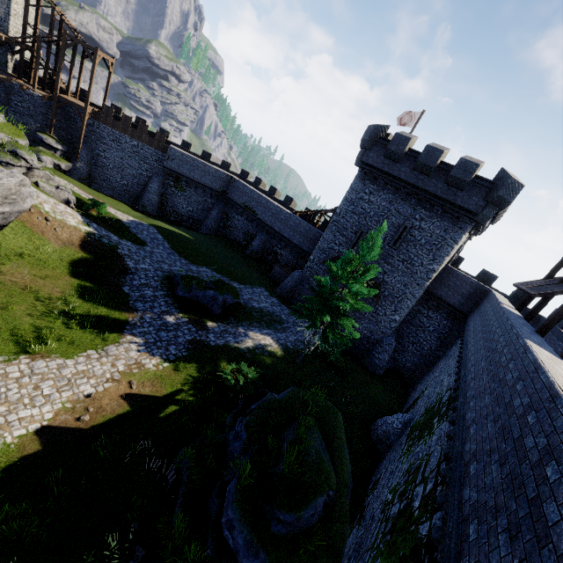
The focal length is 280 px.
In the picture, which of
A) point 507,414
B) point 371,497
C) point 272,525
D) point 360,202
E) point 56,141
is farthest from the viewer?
point 56,141

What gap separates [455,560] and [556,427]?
2.42 meters

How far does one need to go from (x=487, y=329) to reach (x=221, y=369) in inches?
527

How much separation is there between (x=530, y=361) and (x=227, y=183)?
35870 millimetres

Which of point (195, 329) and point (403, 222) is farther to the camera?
point (403, 222)

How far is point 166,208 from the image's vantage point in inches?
1490

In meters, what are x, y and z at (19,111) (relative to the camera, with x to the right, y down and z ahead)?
(-28.30, -18.41, 30.44)

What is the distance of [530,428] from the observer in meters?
4.72

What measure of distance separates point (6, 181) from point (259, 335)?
1525 cm

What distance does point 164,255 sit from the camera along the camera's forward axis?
77.2 ft

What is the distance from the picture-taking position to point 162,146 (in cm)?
3447

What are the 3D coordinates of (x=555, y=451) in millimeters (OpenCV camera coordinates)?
(3744, 2325, 3846)

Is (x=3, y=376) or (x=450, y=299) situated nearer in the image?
(x=3, y=376)

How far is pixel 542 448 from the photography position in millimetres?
4121

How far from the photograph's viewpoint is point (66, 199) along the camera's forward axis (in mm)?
20719

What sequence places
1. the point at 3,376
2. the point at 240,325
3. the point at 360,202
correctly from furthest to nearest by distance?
1. the point at 360,202
2. the point at 240,325
3. the point at 3,376

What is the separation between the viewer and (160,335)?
1591 cm

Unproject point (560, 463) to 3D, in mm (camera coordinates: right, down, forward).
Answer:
(3597, 2339, 3625)

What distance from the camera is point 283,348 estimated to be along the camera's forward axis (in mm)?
20453

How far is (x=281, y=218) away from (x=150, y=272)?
55.2 ft

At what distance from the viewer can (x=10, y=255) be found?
14.6 meters

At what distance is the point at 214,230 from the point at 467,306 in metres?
30.1

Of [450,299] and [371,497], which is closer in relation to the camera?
[371,497]
